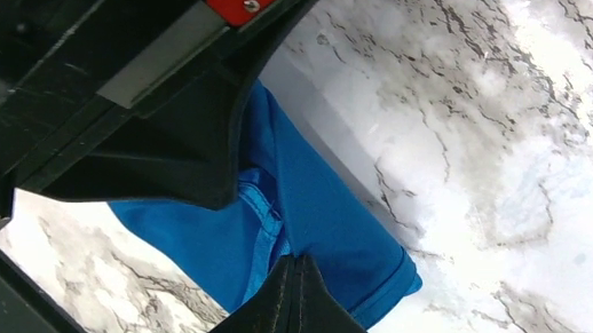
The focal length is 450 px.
Question: Can you tell me the distance from the gripper's fingers to the blue cloth at (295,209) in cm? A rough figure will do.
Answer: 2

